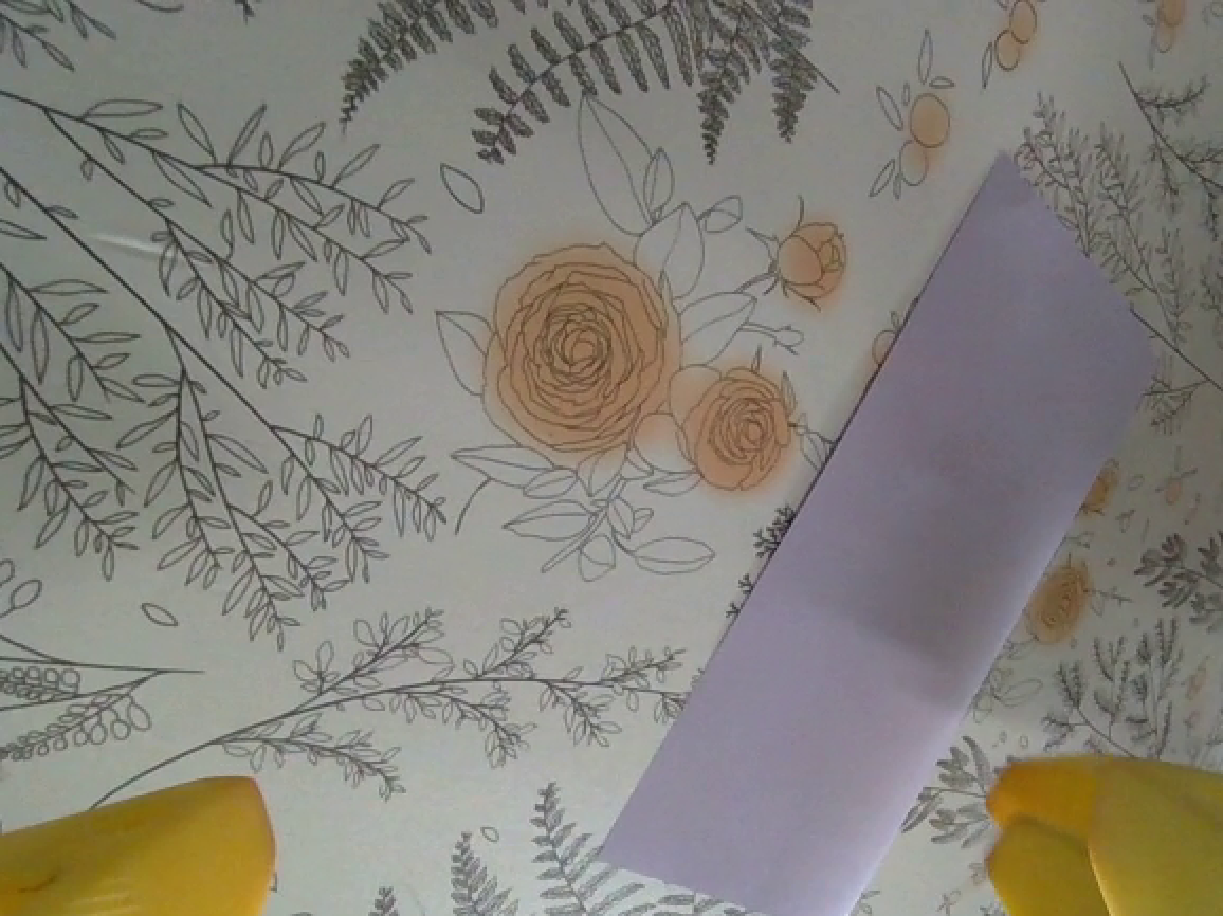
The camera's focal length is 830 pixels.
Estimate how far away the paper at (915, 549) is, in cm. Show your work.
Real span ≈ 19.9 cm
Endpoints: (717, 896), (1083, 259)
Span in the image = √((1083 - 717)² + (896 - 259)²) = 735 px
Depth = focal length · real span / span in the image = 830 · 19.9 / 735 = 22.5 cm
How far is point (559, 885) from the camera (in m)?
0.186
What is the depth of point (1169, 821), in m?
0.080
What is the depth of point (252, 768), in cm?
14.4
